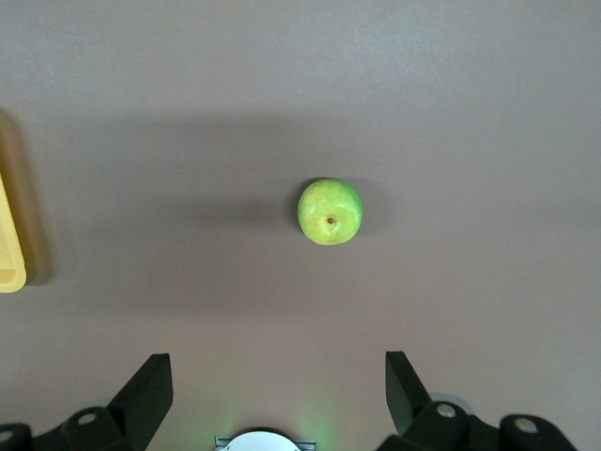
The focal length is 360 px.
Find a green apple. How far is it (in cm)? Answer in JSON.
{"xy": [329, 211], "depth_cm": 43.3}
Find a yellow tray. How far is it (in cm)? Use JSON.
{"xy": [10, 244], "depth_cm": 50.0}
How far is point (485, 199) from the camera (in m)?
0.485
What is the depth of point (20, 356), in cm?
62.0
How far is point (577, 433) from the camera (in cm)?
63.9
